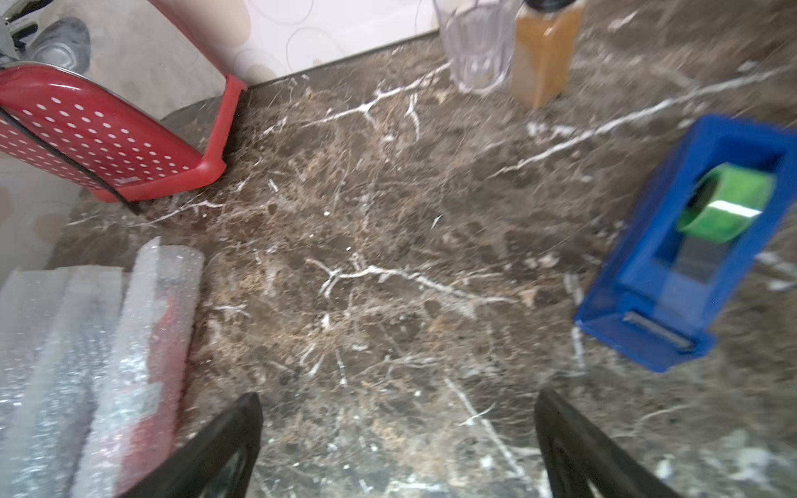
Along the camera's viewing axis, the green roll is 0.162m out.
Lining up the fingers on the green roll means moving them 0.191m to the right and 0.047m up.
